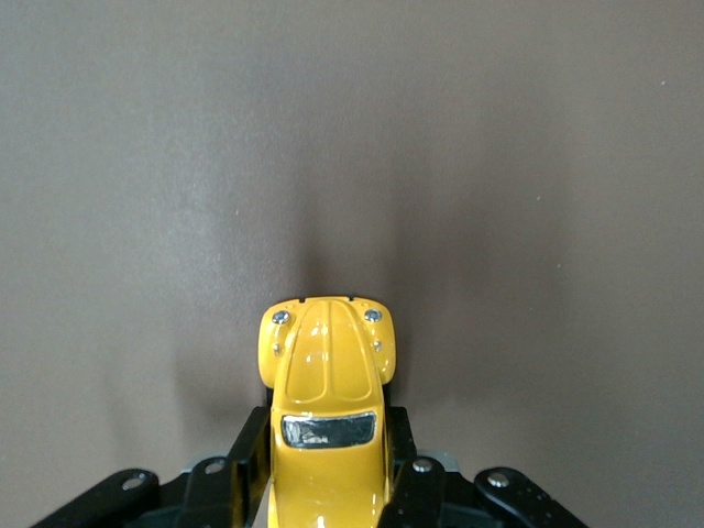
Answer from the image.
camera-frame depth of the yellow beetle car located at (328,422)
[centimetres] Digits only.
12.5

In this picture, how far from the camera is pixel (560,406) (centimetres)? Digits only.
17.1

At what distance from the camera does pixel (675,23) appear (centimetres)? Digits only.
16.0

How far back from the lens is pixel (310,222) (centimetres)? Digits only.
15.5

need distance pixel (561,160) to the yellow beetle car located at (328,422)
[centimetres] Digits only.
12.8

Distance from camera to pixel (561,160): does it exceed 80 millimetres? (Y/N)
Y

